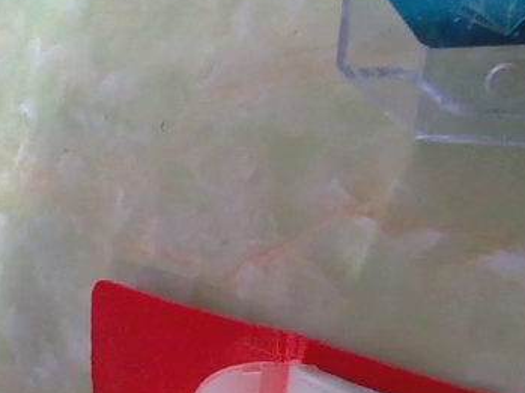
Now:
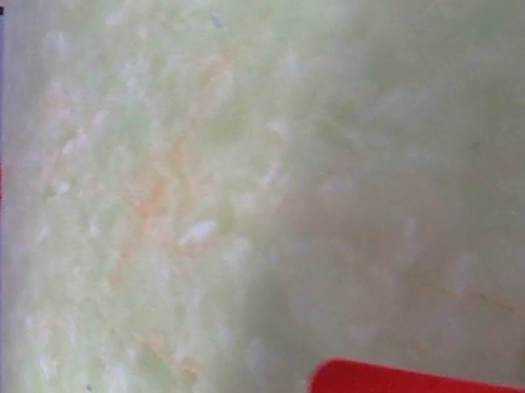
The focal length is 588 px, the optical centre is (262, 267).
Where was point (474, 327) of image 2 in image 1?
[162, 281]
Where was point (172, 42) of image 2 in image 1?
out of view
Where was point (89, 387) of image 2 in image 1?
out of view
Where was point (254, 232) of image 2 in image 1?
[9, 208]
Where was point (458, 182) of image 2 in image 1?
[151, 157]
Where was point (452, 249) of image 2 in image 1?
[147, 215]
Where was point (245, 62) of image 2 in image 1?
[2, 47]
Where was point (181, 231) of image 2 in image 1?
out of view
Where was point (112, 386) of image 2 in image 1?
out of view
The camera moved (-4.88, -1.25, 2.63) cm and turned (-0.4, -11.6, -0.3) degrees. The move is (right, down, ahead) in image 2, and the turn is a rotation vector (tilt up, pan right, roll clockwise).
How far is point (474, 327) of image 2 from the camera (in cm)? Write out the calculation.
Match in image 1: (162, 281)
Lens distortion: small
Corrected for the turn = (162, 281) rotated by (0.4, 11.6, 0.3) degrees = (282, 277)
Parallax in x = 282 − 474 = -192 px
Pixels from centre = 282 − 262 = 20 px
Depth = (focal length × move right − pixels from centre × move ahead) / parallax = (588 × (-4.88) − 20 × 2.63) / (-192) = (-2869.44 − 52.6) / (-192) = -2922.04 / (-192) = 15.2 cm
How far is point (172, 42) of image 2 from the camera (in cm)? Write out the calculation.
Match in image 1: out of view, so can't triangulate
Depth by eye ≈ 26.8 cm
